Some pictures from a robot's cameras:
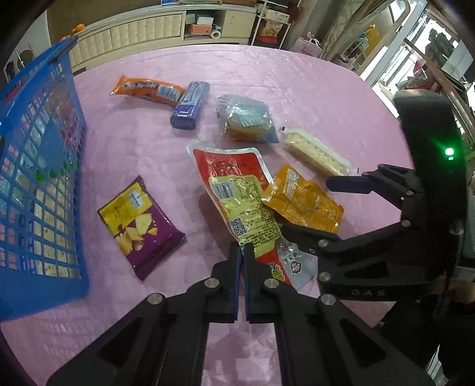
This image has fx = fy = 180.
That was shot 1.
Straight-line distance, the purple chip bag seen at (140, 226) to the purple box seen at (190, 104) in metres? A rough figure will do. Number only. 0.13
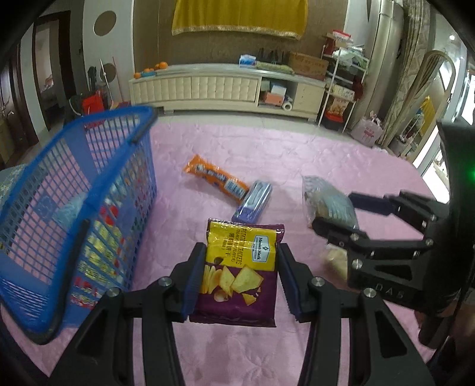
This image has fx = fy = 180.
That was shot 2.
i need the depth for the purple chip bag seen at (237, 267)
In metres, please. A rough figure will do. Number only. 0.10
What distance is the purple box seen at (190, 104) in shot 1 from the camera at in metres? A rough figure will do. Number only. 0.17
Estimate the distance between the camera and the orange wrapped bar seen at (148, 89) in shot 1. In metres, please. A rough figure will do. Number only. 0.17
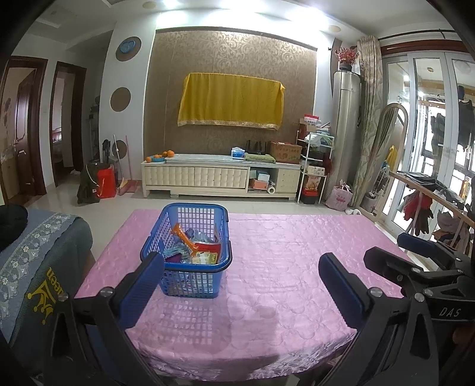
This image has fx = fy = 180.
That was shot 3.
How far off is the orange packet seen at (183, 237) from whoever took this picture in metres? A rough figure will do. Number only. 0.44
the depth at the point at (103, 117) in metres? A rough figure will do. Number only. 1.46
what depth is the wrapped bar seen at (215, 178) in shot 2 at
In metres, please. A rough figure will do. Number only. 0.27
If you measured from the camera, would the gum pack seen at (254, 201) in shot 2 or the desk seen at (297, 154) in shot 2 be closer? gum pack
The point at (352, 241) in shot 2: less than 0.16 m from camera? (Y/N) Y
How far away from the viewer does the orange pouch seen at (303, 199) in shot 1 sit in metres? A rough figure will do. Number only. 0.15
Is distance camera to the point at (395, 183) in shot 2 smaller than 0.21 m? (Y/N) N
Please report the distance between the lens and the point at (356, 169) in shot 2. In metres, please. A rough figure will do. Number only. 0.34
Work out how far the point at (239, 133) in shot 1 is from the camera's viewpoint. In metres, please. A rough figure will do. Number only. 0.17
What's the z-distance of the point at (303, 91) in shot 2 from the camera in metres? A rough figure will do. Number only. 1.20
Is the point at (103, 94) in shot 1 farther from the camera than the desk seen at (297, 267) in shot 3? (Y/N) N
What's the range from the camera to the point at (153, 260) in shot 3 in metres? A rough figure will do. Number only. 0.10
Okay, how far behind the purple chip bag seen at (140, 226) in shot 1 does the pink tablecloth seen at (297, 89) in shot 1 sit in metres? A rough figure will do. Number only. 0.12
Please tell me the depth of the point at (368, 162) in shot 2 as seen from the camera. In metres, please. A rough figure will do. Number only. 0.37
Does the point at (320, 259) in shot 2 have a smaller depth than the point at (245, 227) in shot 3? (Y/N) Y
